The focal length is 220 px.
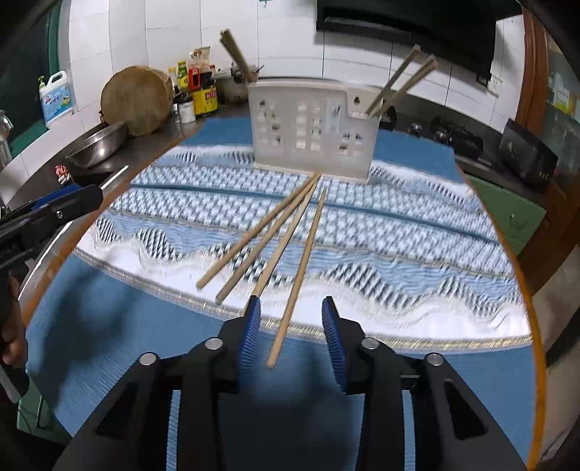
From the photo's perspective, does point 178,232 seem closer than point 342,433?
No

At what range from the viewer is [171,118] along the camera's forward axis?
27.81 inches

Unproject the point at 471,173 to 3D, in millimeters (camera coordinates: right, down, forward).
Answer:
(621, -250, 538)

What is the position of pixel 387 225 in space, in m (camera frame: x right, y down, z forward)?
(0.123, -0.026, 0.259)

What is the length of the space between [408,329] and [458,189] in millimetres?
327

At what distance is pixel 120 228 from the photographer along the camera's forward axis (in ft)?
0.87

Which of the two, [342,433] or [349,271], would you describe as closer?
[342,433]

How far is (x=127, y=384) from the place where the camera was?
47 mm

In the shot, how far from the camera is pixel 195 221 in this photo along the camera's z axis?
0.885 ft

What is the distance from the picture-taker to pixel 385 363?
64 mm

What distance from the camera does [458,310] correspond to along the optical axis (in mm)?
177

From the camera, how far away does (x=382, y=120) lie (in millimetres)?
691

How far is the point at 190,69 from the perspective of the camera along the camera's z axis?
1.892 feet

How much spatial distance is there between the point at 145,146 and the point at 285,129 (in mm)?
542

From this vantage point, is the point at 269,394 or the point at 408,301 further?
the point at 408,301

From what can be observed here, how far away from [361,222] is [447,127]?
86.1cm

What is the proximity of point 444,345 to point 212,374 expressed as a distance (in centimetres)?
20.0

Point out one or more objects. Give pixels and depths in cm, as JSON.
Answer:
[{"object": "white slotted utensil holder", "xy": [314, 132], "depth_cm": 28.2}, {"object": "blue mat", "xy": [109, 348], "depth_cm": 15.1}]
